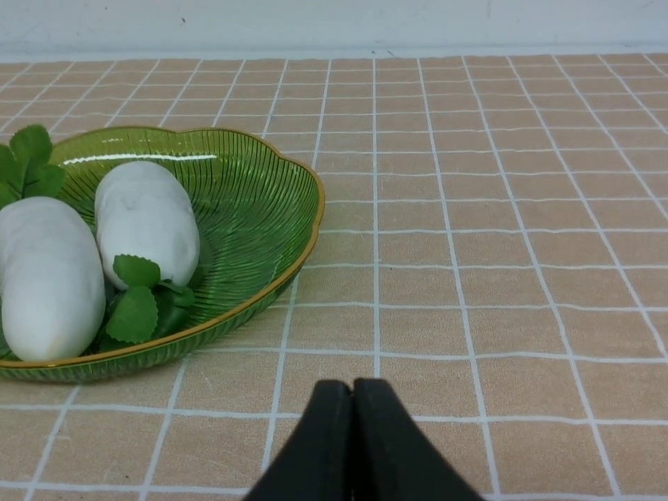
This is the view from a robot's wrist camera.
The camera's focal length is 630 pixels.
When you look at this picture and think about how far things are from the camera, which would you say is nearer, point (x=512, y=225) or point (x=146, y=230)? Point (x=146, y=230).
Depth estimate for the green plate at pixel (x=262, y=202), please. 0.426 meters.
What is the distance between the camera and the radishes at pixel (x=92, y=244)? 0.336 meters.
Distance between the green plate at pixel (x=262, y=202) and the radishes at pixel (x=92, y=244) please 0.124 meters.
